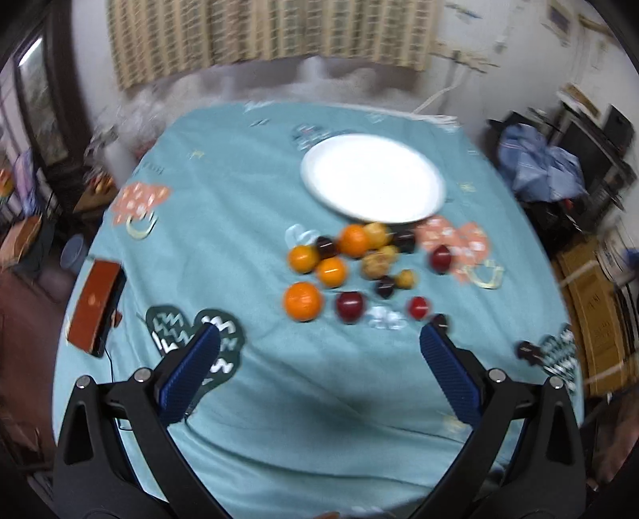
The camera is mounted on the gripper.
> Does the largest orange fit in 20mm of space side to side? Yes or no?
no
> Would you mind estimating how wide the dark red plum is? I need it in mm.
About 34mm across.
> Camera distance of the dark red plum? I need it in mm.
Roughly 274mm from the viewpoint.
> what's the real distance the white plate at (372, 179) to the small red fruit at (418, 307)
I need it in mm.
Somewhere around 260mm.
> How far does the teal tablecloth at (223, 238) lie from the point of view of this shot? I need it in mm.
Somewhere near 349mm.
> Can you tell how far the white plate is from the camera? I need it in mm.
Roughly 440mm from the viewpoint.
